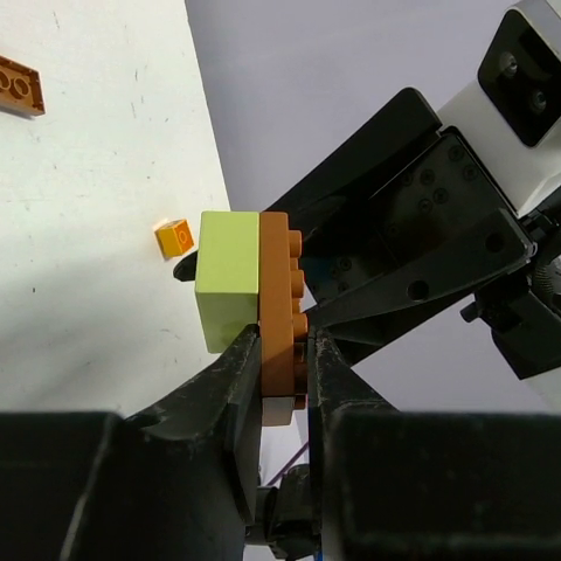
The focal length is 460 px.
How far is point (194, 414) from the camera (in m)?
0.078
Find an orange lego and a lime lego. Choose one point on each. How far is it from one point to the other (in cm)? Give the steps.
Orange lego: at (278, 306), depth ≈ 13.7 cm
Lime lego: at (228, 281), depth ≈ 14.0 cm
Gap across the image ≈ 1.7 cm
Depth gap = 14.0 - 13.7 = 0.3 cm
Straight-line distance = √(gap across the image² + depth gap²) = √(1.7² + 0.3²) = 1.7 cm
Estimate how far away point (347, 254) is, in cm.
22.2
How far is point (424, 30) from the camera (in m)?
0.607
